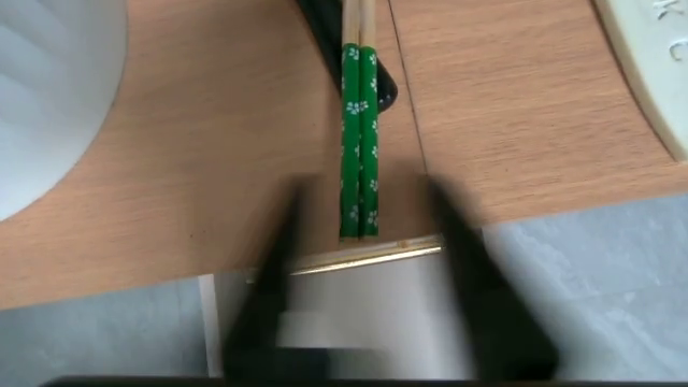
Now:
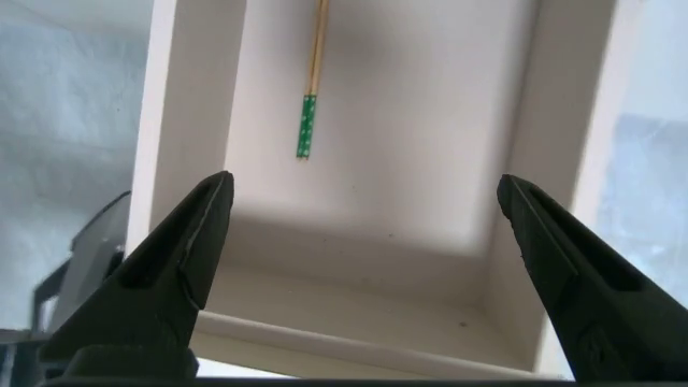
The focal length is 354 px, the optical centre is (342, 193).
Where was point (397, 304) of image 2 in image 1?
out of view
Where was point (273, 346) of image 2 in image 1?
out of view
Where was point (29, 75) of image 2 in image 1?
[69, 333]
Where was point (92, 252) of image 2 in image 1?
out of view
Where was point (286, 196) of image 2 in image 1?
out of view
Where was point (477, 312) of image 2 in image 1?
out of view
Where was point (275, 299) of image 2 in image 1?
out of view
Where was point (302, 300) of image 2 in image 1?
out of view
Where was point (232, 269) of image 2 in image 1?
out of view
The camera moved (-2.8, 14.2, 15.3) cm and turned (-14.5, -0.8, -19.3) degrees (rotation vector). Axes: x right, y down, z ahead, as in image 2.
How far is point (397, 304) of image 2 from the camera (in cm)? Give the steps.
Match in image 1: out of view, so can't triangulate
Depth: about 37.3 cm
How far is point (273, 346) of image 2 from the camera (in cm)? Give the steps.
Match in image 1: out of view, so can't triangulate
Depth: about 26.3 cm
